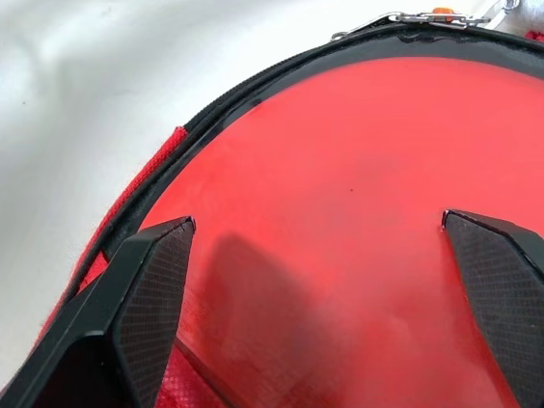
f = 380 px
When you look at this photo, can you tell me which of the two, the spot at <387, 20> or the table tennis paddle at pixel <361, 205>, is positioned farther away from the camera that took it? Reply in plain English. -> The spot at <387, 20> is deeper.
How far away from the viewer does the spot at <104, 231> sit? Reply in plain English. -> It's 12.8 cm away.
Okay, the spot at <75, 49> versus the spot at <148, 80>: which one's closer to the camera? Reply in plain English. -> It's the spot at <148, 80>.
